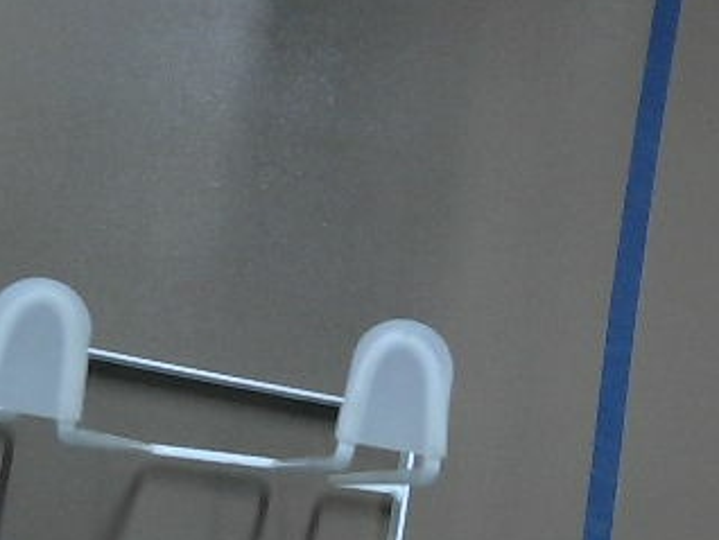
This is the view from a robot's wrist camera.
Operator: Can you tell how far the point at column 602, row 147 is from the camera in cm?
Robot: 39.2
Operator: what is distance of the point at column 139, row 333 to the camera
Report lengths in cm.
Robot: 34.3
Operator: Please tell me the depth of the point at column 598, row 315 as seen from the camera. Report lengths in cm.
Robot: 37.8
Operator: How long would a straight line from the point at column 213, row 132 to the point at column 139, row 333 be in cm?
Robot: 7.6
Operator: depth from camera for the point at column 600, row 213
Report lengths in cm.
Robot: 38.6
Operator: Find the depth of the point at column 399, row 283. Report lengths in cm.
Robot: 36.6
Operator: How far from the camera would you say the point at column 439, row 50 is in cm?
Robot: 38.7
